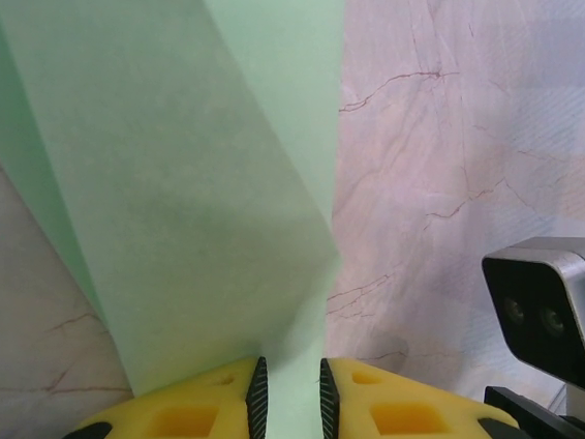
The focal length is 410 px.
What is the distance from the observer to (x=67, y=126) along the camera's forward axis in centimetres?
5.5

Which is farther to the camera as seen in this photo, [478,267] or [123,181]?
[478,267]

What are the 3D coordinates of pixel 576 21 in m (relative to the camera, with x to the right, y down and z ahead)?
(0.142, -0.099, 0.204)

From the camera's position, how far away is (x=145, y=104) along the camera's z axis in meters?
0.06

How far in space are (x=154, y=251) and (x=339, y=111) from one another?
53mm

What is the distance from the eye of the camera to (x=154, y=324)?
72 millimetres

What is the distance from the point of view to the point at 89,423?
0.06 meters

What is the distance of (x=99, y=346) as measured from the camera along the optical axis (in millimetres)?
66

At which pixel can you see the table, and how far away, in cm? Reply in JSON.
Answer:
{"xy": [460, 130], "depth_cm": 14.1}

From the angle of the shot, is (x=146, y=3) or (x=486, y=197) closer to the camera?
(x=146, y=3)

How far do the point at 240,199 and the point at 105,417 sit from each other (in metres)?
0.04

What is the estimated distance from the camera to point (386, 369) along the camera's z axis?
0.14m

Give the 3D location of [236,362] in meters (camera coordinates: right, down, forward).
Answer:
(-0.012, 0.030, 0.084)

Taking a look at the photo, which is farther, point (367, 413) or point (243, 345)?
point (243, 345)

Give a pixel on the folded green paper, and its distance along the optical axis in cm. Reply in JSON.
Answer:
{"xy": [192, 181], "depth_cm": 7.1}

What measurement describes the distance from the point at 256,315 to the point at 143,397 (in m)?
0.03

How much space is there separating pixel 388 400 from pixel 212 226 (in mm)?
44

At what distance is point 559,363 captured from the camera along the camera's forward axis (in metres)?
0.13

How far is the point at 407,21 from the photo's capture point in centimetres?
10.5
